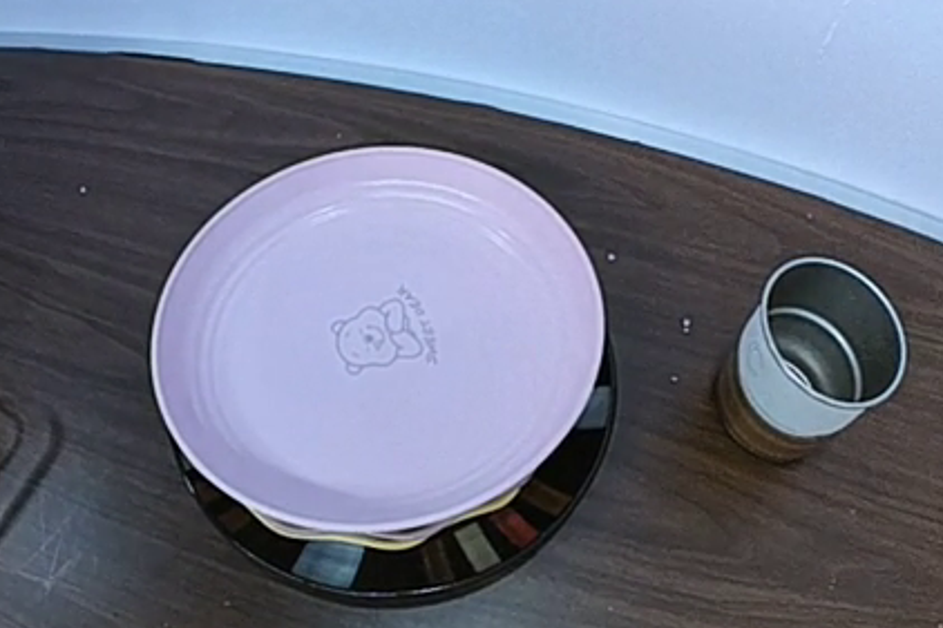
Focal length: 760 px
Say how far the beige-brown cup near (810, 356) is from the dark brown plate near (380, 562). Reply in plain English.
A straight line from the beige-brown cup to the dark brown plate near (380, 562) would be 25.0 cm long.
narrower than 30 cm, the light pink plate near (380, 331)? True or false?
True.
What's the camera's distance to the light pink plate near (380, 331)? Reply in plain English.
The estimated depth of the light pink plate near (380, 331) from the camera is 34.6 cm.
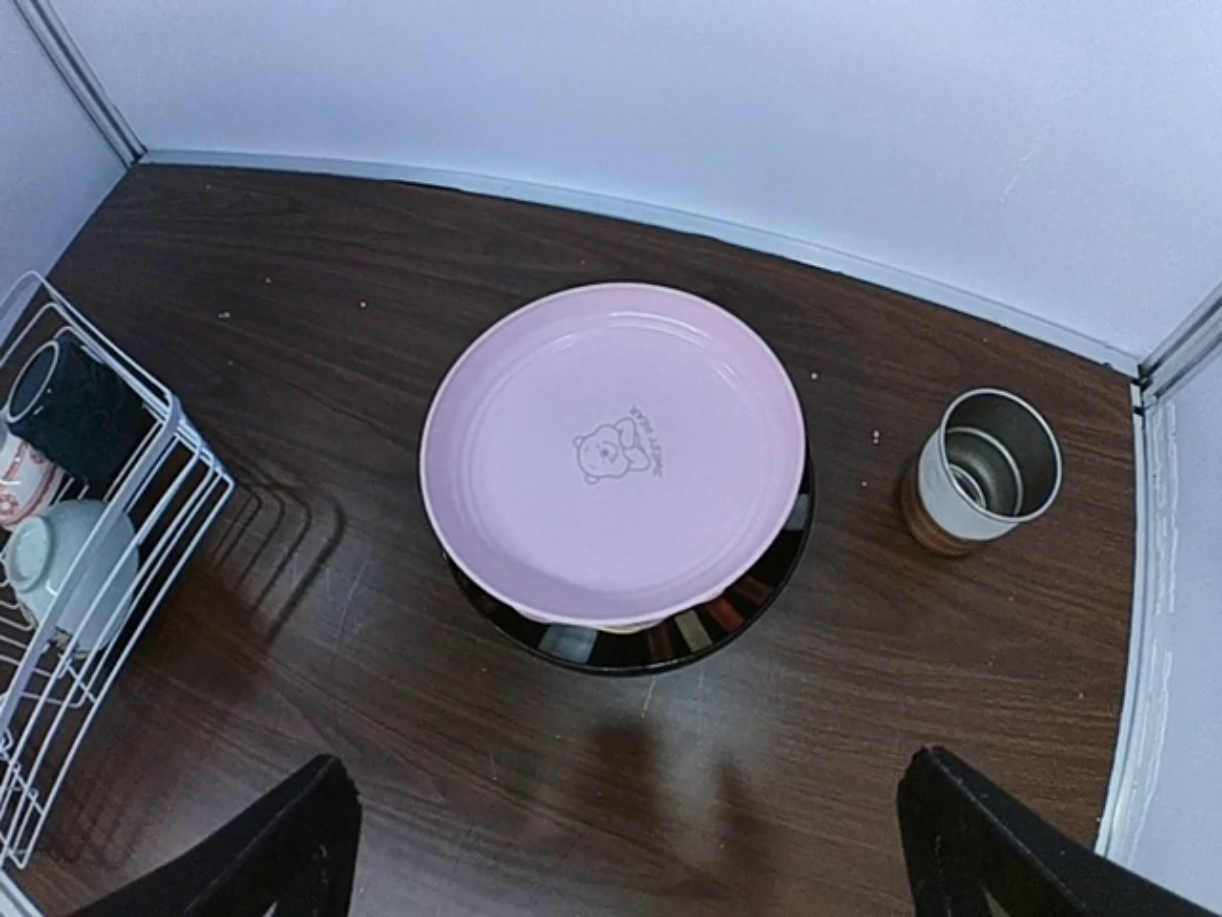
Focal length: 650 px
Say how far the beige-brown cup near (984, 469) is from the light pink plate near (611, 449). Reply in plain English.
A straight line from the beige-brown cup to the light pink plate would be 22.9 cm long.
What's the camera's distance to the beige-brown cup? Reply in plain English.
The estimated depth of the beige-brown cup from the camera is 35.7 cm.
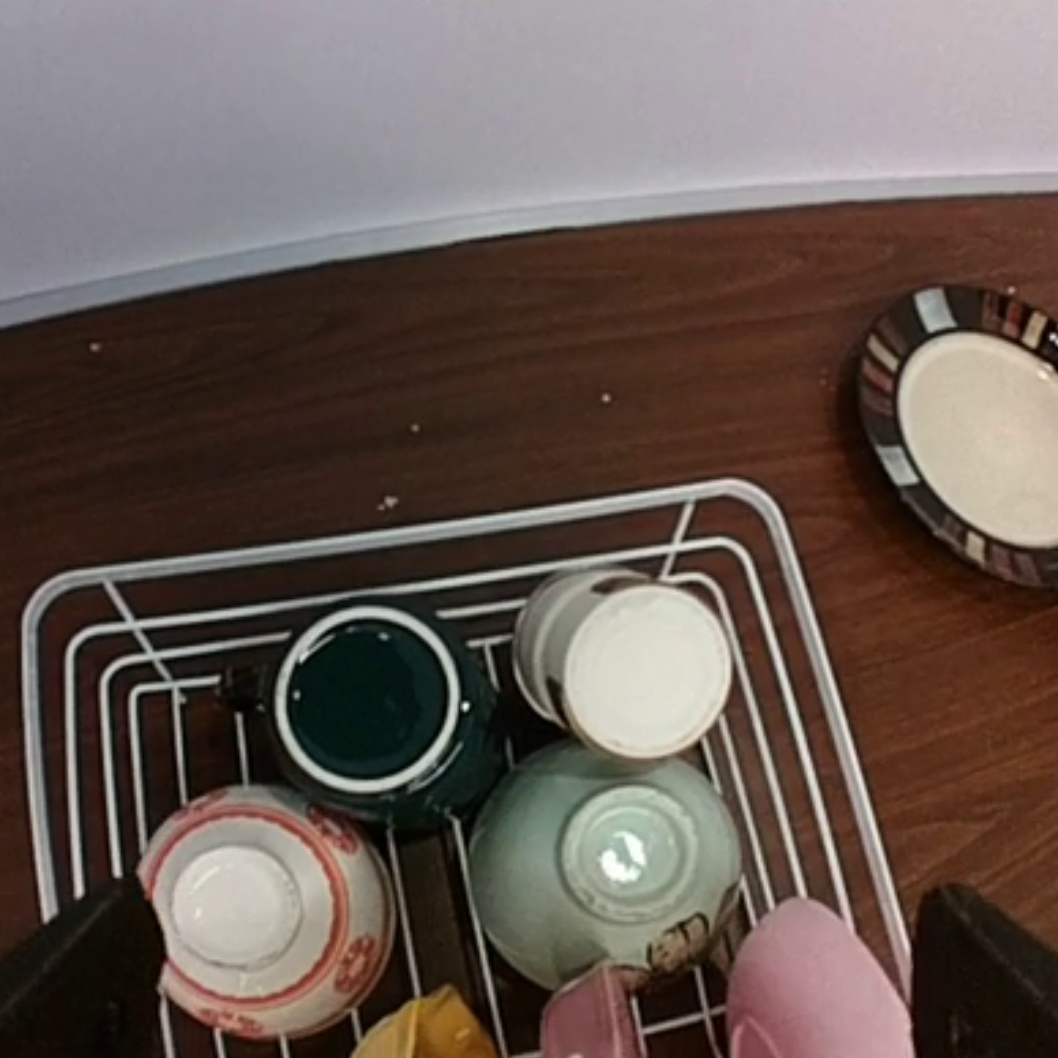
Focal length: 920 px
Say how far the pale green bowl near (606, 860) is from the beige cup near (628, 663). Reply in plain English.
A straight line from the pale green bowl near (606, 860) to the beige cup near (628, 663) would be 7.6 cm long.
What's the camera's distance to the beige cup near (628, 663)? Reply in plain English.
The estimated depth of the beige cup near (628, 663) from the camera is 32.5 cm.
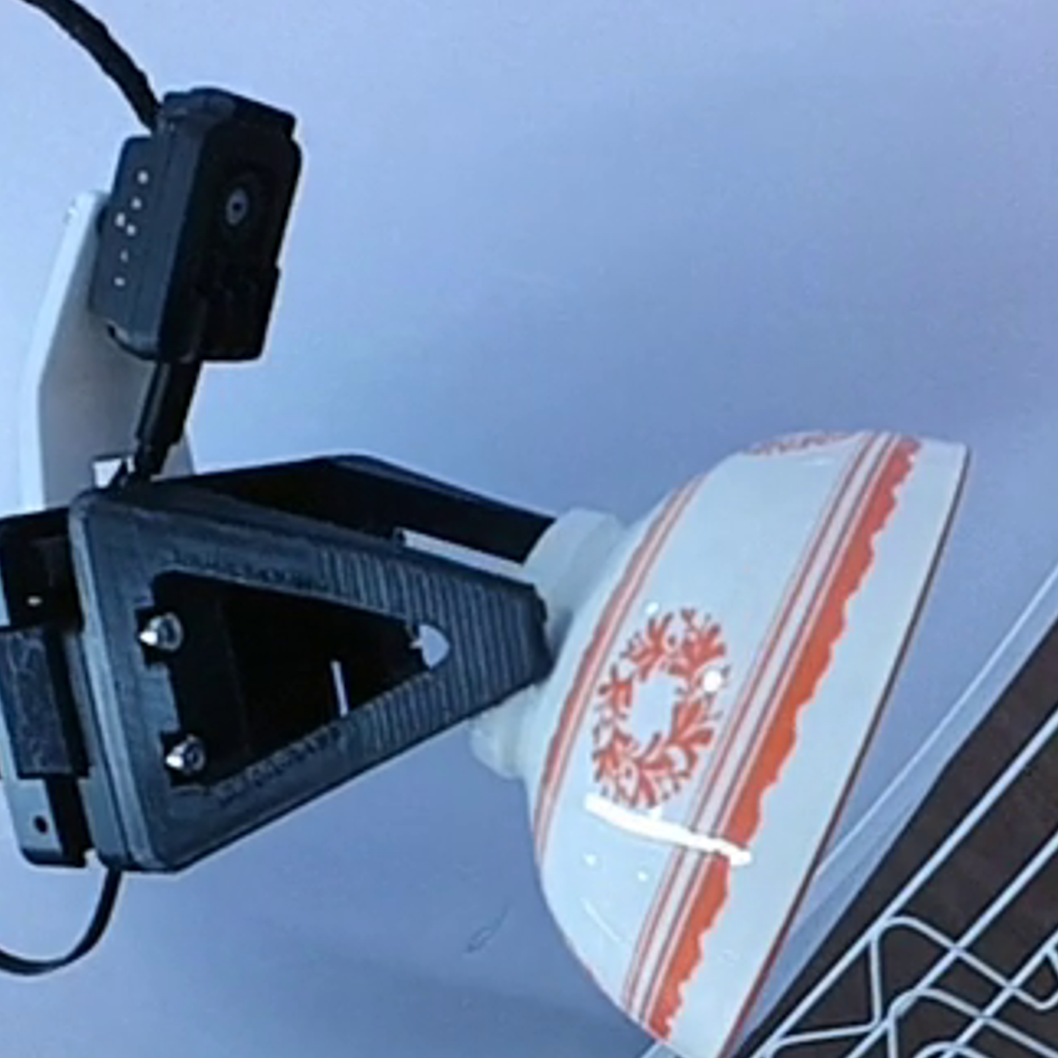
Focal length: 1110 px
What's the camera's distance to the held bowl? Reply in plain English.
The estimated depth of the held bowl from the camera is 13.9 cm.
